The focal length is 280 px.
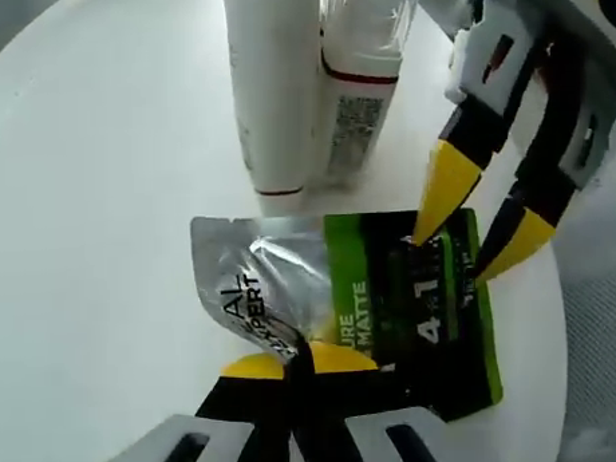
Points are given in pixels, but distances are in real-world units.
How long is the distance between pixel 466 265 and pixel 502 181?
0.287ft

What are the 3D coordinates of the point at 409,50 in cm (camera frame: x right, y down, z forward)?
(10.9, -18.5, 23.8)

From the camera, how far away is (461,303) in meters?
0.133

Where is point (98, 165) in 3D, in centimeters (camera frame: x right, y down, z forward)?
(-15.1, -4.6, 16.0)

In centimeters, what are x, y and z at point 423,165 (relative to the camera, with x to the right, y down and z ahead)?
(7.7, -4.2, 17.3)

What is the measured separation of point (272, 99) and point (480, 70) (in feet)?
0.272

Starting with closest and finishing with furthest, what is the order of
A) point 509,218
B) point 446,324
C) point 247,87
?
point 247,87 → point 509,218 → point 446,324

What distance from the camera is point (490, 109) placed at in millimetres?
88

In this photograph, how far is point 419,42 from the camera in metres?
0.250

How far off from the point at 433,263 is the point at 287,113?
106mm

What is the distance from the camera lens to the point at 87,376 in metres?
0.105

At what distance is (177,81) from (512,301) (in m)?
0.300

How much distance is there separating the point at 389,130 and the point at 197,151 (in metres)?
0.130

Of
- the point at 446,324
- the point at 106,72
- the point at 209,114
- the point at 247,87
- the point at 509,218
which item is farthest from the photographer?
the point at 106,72

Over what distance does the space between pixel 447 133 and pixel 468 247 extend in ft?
0.247

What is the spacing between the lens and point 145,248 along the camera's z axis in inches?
5.49

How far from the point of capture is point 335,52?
7.8 centimetres

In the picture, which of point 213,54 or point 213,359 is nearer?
point 213,359

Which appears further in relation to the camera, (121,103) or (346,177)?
(121,103)

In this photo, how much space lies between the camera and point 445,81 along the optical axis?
0.719ft

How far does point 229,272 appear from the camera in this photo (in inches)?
3.84

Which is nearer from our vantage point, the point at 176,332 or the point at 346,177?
the point at 176,332

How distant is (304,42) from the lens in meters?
0.064
